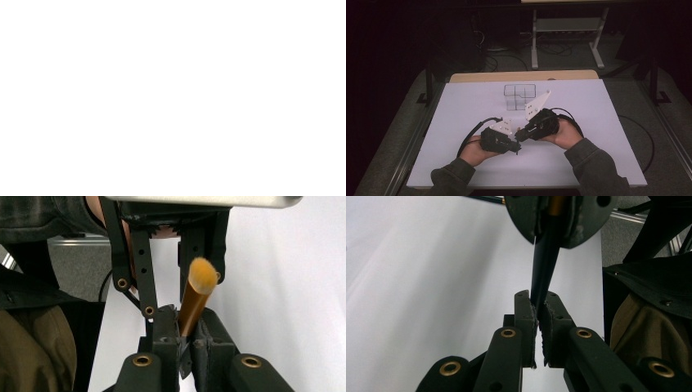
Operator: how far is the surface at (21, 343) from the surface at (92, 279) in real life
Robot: 910 mm
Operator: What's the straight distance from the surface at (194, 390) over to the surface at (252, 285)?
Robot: 152 mm
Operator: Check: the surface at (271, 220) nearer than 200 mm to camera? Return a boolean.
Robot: false
